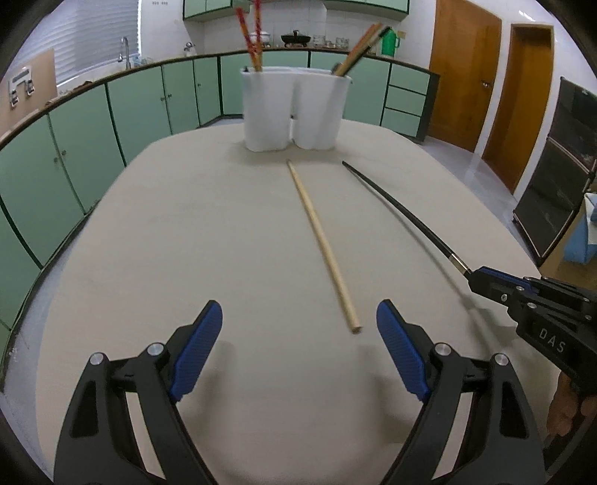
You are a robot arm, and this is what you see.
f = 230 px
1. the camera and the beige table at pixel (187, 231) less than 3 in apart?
no
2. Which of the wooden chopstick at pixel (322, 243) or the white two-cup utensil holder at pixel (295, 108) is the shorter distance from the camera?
the wooden chopstick
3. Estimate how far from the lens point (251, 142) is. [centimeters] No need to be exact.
30 cm
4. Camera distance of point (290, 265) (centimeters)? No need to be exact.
17 cm
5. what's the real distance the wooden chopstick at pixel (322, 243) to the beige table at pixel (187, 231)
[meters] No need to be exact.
0.12 m
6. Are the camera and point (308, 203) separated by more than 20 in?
no
